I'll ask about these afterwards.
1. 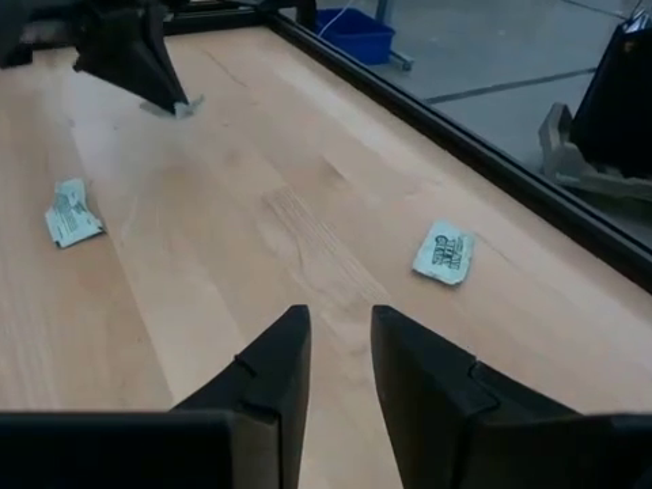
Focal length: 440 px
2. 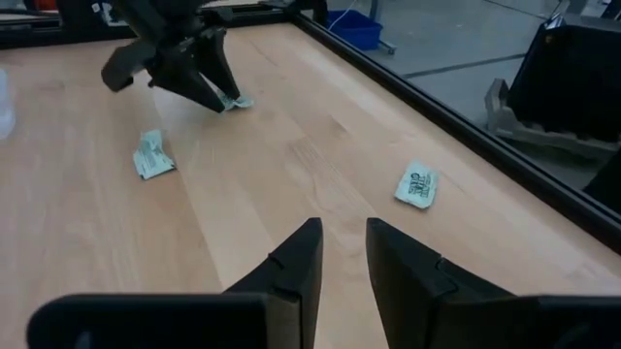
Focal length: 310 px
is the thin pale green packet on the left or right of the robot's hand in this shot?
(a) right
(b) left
a

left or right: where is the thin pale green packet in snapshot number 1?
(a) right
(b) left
a

